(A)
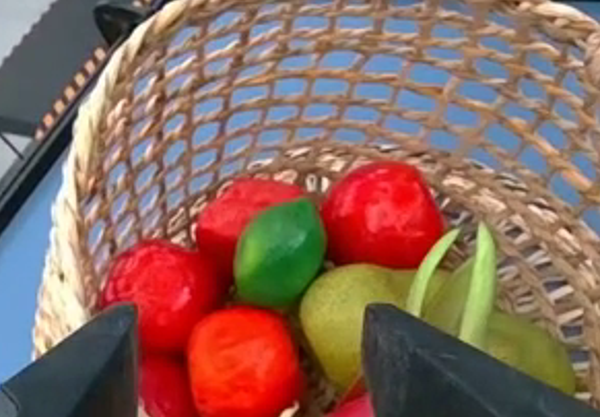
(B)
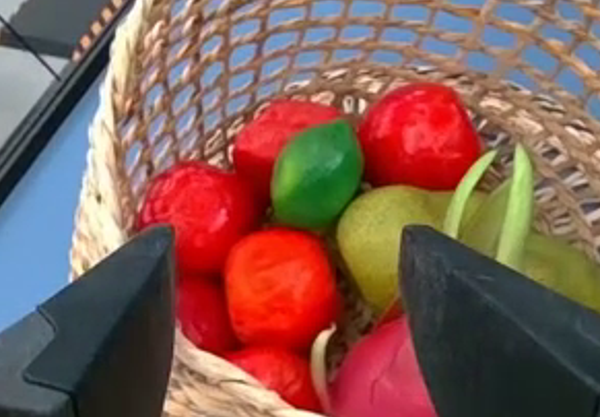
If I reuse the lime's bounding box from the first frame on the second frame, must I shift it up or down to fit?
up

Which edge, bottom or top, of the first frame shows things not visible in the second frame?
top

